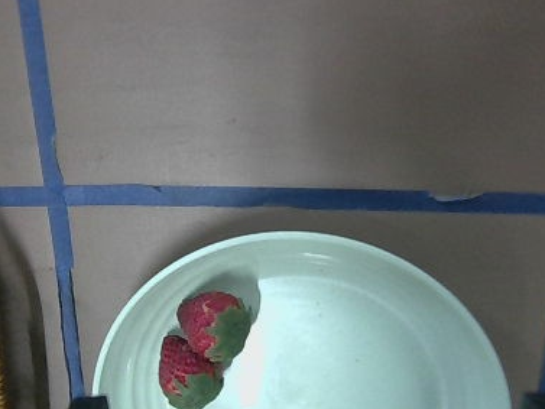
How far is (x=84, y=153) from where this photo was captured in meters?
0.31

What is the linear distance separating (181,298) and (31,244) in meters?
0.08

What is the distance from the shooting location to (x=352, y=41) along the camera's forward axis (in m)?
0.29

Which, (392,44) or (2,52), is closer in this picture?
(392,44)

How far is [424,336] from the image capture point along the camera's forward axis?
30.9cm

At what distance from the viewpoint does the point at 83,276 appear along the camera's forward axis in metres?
0.33

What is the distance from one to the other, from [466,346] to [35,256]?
8.28 inches

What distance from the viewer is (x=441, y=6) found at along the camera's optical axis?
0.914ft

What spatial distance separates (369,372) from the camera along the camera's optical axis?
323 millimetres

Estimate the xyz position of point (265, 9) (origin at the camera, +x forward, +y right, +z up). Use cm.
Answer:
(28.7, -0.3, 8.1)

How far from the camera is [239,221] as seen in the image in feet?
1.03

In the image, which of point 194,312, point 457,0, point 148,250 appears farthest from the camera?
point 148,250

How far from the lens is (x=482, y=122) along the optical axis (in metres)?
0.29

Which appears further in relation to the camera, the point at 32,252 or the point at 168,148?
the point at 32,252

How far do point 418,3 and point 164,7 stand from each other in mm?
106

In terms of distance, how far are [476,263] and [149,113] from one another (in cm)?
16.2

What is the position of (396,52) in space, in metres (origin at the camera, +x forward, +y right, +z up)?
(0.286, 0.051, 0.063)

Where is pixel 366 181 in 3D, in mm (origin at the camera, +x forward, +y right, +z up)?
(302, 42, 10)

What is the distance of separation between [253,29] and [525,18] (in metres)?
0.11

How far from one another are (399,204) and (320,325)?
0.225ft

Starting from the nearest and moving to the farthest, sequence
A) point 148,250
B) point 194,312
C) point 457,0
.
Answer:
point 457,0 → point 194,312 → point 148,250

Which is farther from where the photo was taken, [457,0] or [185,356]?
[185,356]

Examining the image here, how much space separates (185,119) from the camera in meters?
0.30
